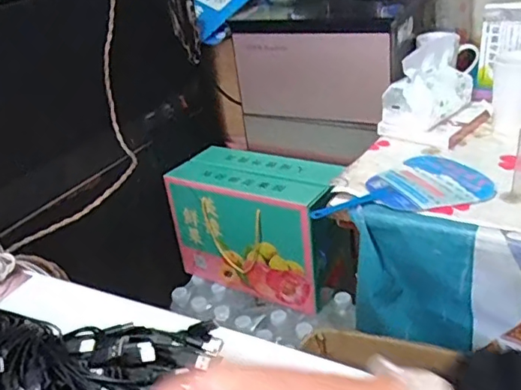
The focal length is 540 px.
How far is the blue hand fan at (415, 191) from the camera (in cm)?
77.5
